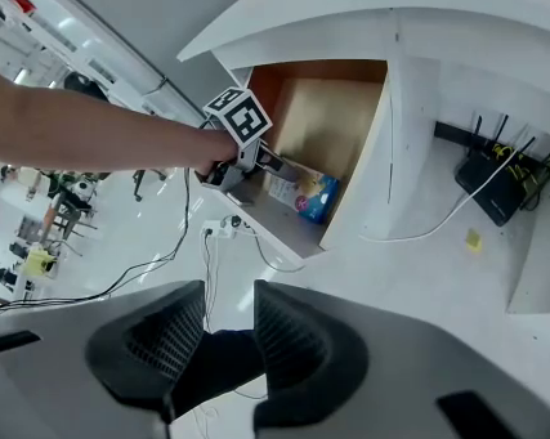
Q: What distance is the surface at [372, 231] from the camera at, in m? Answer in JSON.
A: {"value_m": 0.774}
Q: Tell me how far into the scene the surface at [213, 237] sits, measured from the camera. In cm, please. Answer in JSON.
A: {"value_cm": 111.1}
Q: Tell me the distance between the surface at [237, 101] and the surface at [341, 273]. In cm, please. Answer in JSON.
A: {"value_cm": 74.3}
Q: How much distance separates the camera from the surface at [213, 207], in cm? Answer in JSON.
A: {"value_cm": 120.0}
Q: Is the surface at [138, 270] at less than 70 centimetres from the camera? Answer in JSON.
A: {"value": false}
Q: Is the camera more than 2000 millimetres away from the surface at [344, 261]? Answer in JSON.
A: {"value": false}
